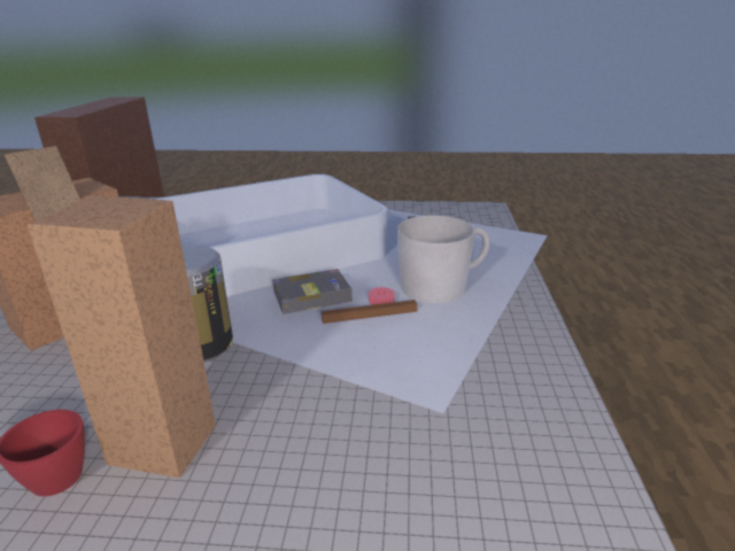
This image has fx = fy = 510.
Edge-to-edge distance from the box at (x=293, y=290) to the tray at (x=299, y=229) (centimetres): 2.1
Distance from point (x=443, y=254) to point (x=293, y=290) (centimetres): 19.4
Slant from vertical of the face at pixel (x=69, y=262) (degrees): 0
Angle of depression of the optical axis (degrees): 27
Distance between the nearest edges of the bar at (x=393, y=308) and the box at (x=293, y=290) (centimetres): 2.8
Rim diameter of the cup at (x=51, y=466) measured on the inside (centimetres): 5.3
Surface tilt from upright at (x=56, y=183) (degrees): 29
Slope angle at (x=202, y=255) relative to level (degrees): 0
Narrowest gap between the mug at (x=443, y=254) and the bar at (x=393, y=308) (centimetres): 1.7
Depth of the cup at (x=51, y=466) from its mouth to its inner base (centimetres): 4.1
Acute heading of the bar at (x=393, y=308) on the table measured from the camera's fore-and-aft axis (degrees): 78
